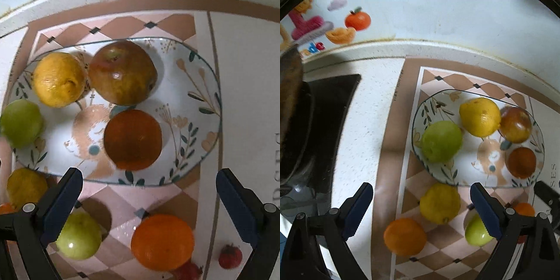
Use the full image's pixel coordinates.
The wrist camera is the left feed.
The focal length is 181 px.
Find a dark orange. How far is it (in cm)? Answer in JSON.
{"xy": [132, 140], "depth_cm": 13.8}
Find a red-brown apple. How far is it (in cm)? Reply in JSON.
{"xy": [121, 72], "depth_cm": 14.6}
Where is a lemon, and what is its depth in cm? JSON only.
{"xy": [59, 79], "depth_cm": 15.8}
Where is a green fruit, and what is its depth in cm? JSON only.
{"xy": [20, 123], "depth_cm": 16.7}
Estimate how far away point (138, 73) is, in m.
0.151
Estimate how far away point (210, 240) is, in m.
0.165
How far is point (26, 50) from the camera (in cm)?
24.9
